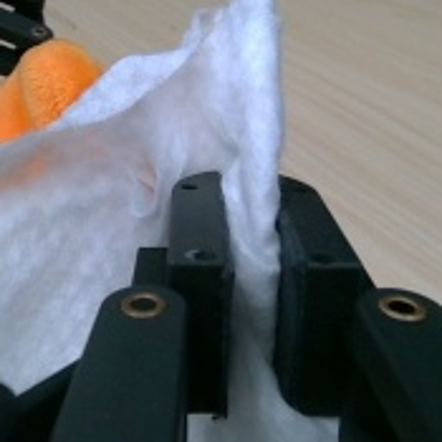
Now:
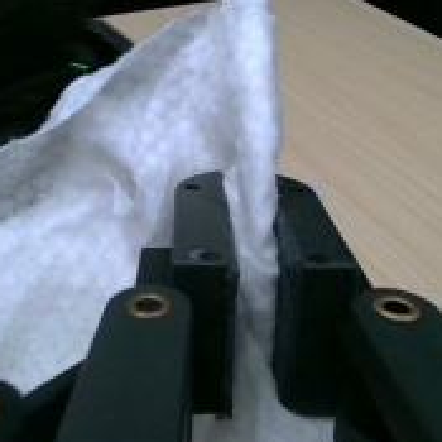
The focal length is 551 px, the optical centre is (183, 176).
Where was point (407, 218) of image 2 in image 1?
[297, 106]
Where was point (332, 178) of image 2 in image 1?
hidden
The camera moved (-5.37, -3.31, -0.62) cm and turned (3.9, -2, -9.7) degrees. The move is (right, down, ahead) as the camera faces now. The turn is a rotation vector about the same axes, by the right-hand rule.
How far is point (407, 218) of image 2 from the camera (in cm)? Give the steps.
Same point in image 1: (297, 106)
Lens distortion: small
Corrected for the turn = (297, 106) rotated by (-3.9, 2, 9.7) degrees = (324, 165)
Shift in x = 324 - 407 = -83 px
Pixels from centre = 324 - 183 = 141 px
Depth = (focal length × move right - pixels from centre × move ahead) / shift = (551 × (-5.37) - 141 × (-0.62)) / (-83) = (-2958.87 - (-87.42)) / (-83) = -2871.45 / (-83) = 34.6 cm
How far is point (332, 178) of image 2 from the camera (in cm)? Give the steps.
Same point in image 1: hidden, so can't triangulate
Estimated depth ≈ 36.7 cm
